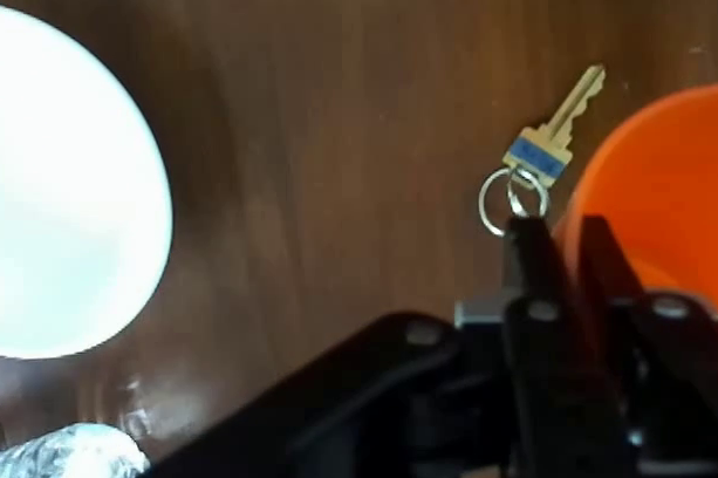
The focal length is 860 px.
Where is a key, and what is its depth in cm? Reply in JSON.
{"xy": [541, 154], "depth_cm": 31.0}
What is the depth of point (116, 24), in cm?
32.3
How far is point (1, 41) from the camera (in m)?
0.301
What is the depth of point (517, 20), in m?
0.300
